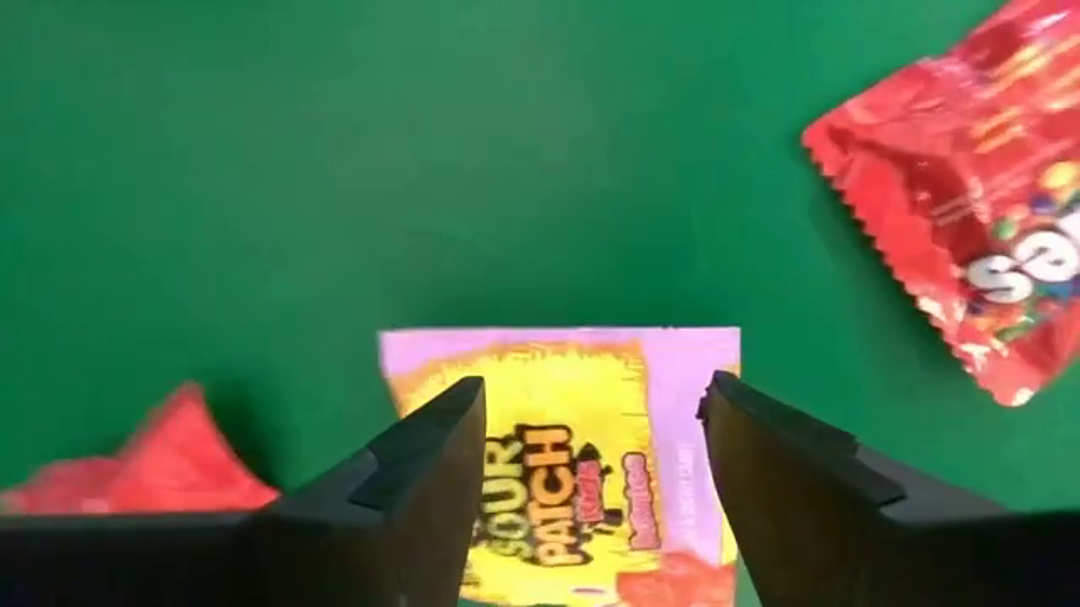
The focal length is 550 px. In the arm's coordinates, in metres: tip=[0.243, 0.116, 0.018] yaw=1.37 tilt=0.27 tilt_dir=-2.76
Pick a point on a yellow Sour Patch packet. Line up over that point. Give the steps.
Yellow Sour Patch packet: pixel (566, 456)
Spot straight below the gripper: (607, 375)
Gap right in the image ≈ -0.009 m
Gap up in the image ≈ -0.019 m
Image right, in the arm's axes = (cos(yaw), sin(yaw)) = (cos(1.37), sin(1.37)) = (0.199, 0.980)
Image up, in the arm's axes = (-sin(yaw), cos(yaw)) = (-0.980, 0.199)
Move = gap right * image right + gap up * image up = -0.009 * (0.199, 0.980) + (-0.019) * (-0.980, 0.199) = (0.017, -0.013) m
Target = tip + move = (0.243, 0.116) + (0.017, -0.013) = (0.260, 0.103) m
Distance to move = sqrt(0.017^2 + (-0.013)^2) = 0.021 m
Lined up before the move (within 0.02 m)? 0.021 >= 0.02, so no
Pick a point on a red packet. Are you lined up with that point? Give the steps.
Red packet: pixel (971, 221)
Spot straight below the gripper: (607, 375)
Gap right in the image ≈ 0.076 m
Gap up in the image ≈ 0.035 m
Image right, in the arm's axes = (cos(yaw), sin(yaw)) = (cos(1.37), sin(1.37)) = (0.199, 0.980)
Image up, in the arm's axes = (-sin(yaw), cos(yaw)) = (-0.980, 0.199)
Move = gap right * image right + gap up * image up = 0.076 * (0.199, 0.980) + 0.035 * (-0.980, 0.199) = (-0.019, 0.081) m
Target = tip + move = (0.243, 0.116) + (-0.019, 0.081) = (0.224, 0.197) m
Distance to move = sqrt((-0.019)^2 + 0.081^2) = 0.083 m
Lined up (within 0.02 m)? 0.083 >= 0.02, so no
